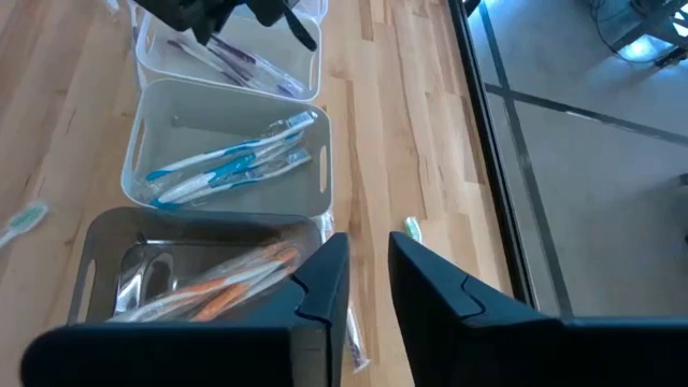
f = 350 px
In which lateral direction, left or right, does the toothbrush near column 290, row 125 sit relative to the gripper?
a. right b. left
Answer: b
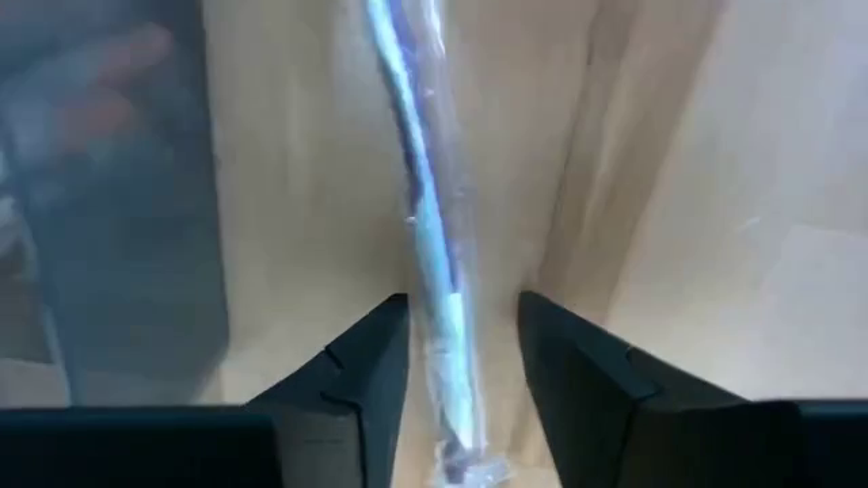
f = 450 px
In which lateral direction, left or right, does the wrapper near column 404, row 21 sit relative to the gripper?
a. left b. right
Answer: a
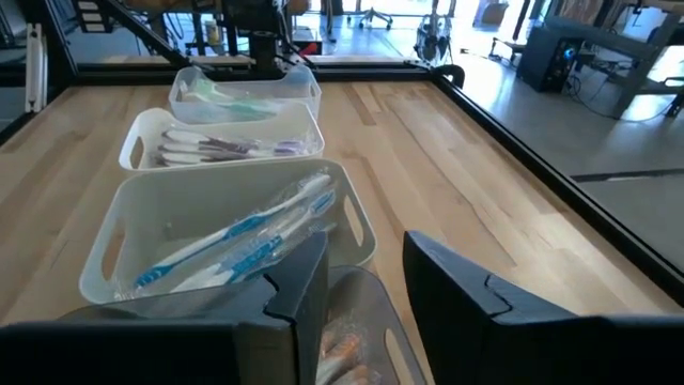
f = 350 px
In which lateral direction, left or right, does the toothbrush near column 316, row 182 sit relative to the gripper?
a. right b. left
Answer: b
